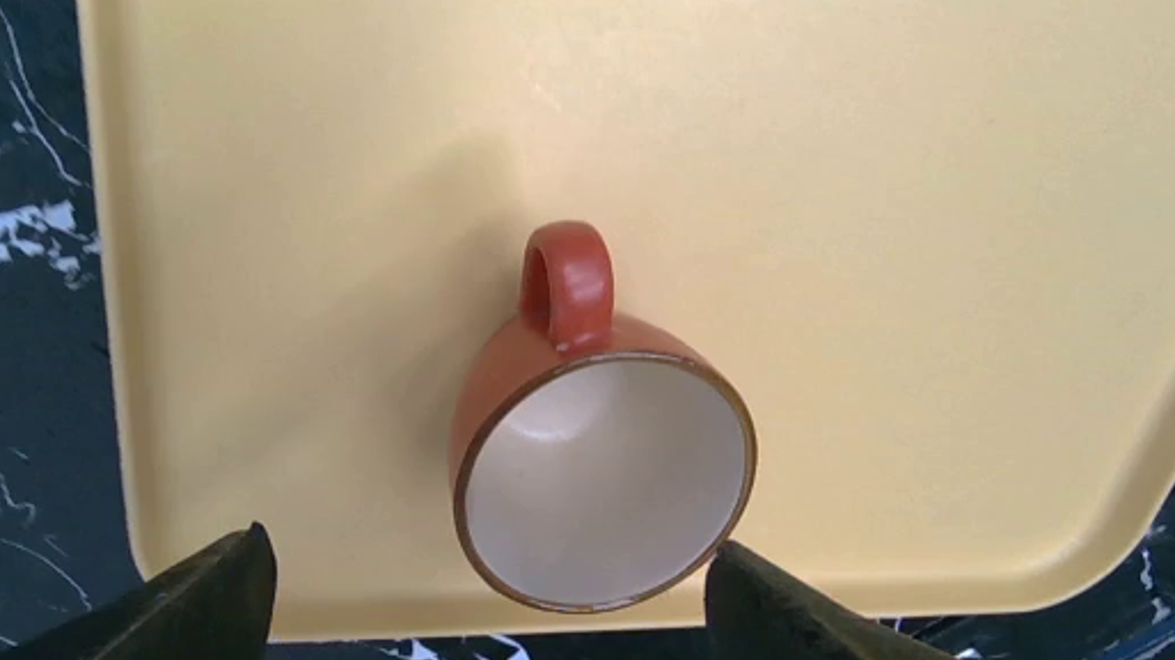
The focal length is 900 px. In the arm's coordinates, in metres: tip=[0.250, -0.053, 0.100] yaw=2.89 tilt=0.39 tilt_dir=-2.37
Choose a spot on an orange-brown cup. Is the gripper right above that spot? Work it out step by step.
Orange-brown cup: pixel (598, 441)
Going straight down, the gripper lands at: (451, 446)
Error right in the image ≈ 0.041 m
Error up in the image ≈ -0.022 m
Image right, in the arm's axes = (cos(yaw), sin(yaw)) = (cos(2.89), sin(2.89)) = (-0.969, 0.249)
Image up, in the arm's axes = (-sin(yaw), cos(yaw)) = (-0.249, -0.969)
Move = error right × image right + error up × image up = 0.041 × (-0.969, 0.249) + (-0.022) × (-0.249, -0.969) = (-0.034, 0.032) m
New position = tip + move = (0.250, -0.053) + (-0.034, 0.032) = (0.216, -0.021) m
Length of the move = √((-0.034)² + 0.032²) = 0.047 m
Lined up (within 0.02 m)? 0.047 ≥ 0.02, so no
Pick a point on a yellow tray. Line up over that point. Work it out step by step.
Yellow tray: pixel (901, 140)
Going straight down, the gripper lands at: (451, 446)
Error right in the image ≈ 0.119 m
Error up in the image ≈ 0.043 m
Image right, in the arm's axes = (cos(yaw), sin(yaw)) = (cos(2.89), sin(2.89)) = (-0.969, 0.249)
Image up, in the arm's axes = (-sin(yaw), cos(yaw)) = (-0.249, -0.969)
Move = error right × image right + error up × image up = 0.119 × (-0.969, 0.249) + 0.043 × (-0.249, -0.969) = (-0.126, -0.012) m
New position = tip + move = (0.250, -0.053) + (-0.126, -0.012) = (0.124, -0.065) m
Length of the move = √((-0.126)² + (-0.012)²) = 0.127 m
Lined up before moving (within 0.02 m)? 0.127 ≥ 0.02, so no
